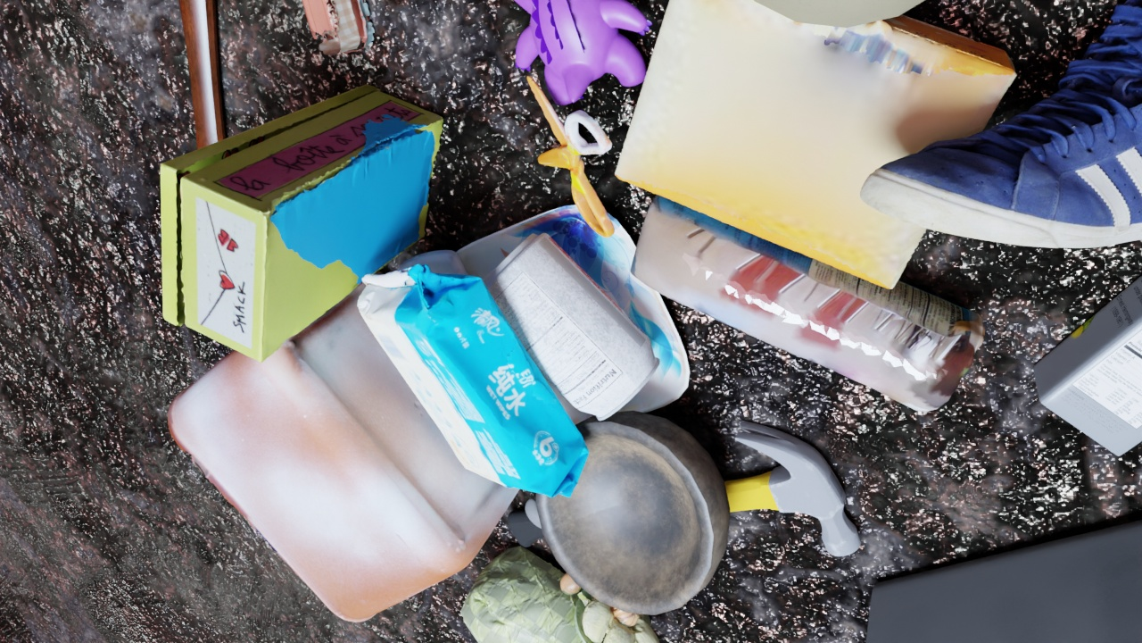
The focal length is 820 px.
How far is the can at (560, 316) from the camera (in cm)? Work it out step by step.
Edge pixels: (502, 260), (635, 396)
Physical span across the line of sight ≈ 14.4 cm
Span in pixels = √((635 - 502)² + (396 - 260)²) = 190 px
Depth = focal length × physical span / span in pixels = 820 × 14.4 / 190 = 62.1 cm
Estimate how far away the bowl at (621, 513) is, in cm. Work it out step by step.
Edge pixels: (635, 412), (635, 614)
Physical span across the line of sight ≈ 16.4 cm
Span in pixels = 614 - 412 = 202 px
Depth = focal length × physical span / span in pixels = 820 × 16.4 / 202 = 66.6 cm
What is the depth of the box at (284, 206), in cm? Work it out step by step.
Edge pixels: (161, 256), (437, 149)
Physical span across the line of sight ≈ 21.4 cm
Span in pixels = √((437 - 161)² + (256 - 149)²) = 296 px
Depth = focal length × physical span / span in pixels = 820 × 21.4 / 296 = 59.3 cm
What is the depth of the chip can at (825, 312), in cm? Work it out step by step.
Edge pixels: (642, 222), (966, 370)
Physical span across the line of sight ≈ 24.4 cm
Span in pixels = √((966 - 642)² + (370 - 222)²) = 356 px
Depth = focal length × physical span / span in pixels = 820 × 24.4 / 356 = 56.2 cm
